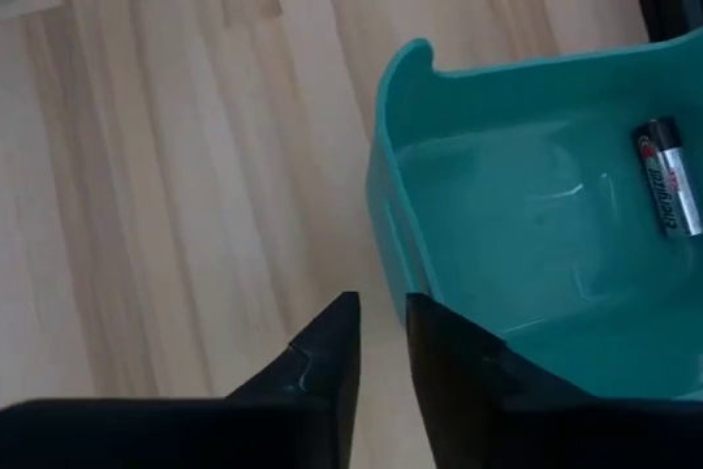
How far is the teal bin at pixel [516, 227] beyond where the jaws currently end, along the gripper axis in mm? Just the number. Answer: 73
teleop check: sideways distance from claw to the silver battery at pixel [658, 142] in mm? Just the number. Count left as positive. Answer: -118
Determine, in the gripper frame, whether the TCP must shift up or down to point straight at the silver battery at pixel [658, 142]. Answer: up
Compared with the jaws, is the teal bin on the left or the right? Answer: right
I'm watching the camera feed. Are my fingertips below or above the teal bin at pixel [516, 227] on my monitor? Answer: below
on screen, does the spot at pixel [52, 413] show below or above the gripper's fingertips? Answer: below
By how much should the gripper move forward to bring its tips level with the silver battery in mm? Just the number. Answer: 76
